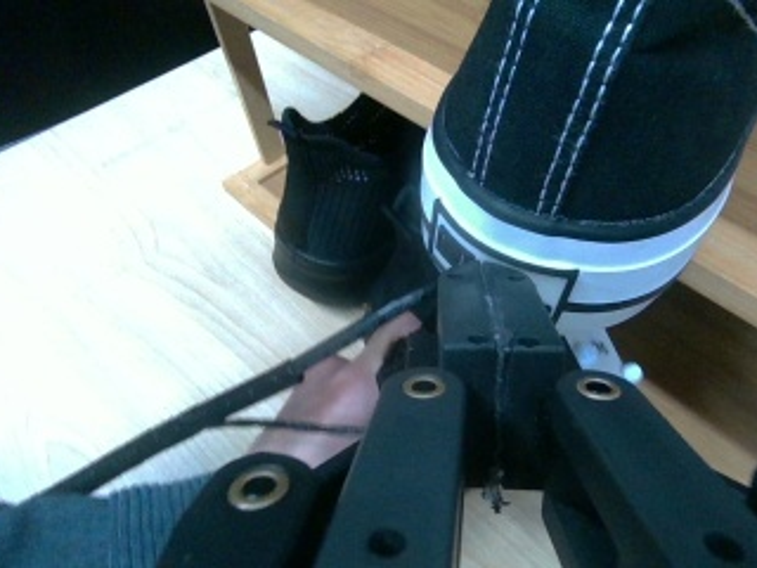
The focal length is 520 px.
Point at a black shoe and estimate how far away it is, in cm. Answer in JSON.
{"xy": [351, 150], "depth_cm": 27.0}
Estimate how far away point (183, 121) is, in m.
0.46
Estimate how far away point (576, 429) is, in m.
0.07
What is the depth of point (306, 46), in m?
0.20
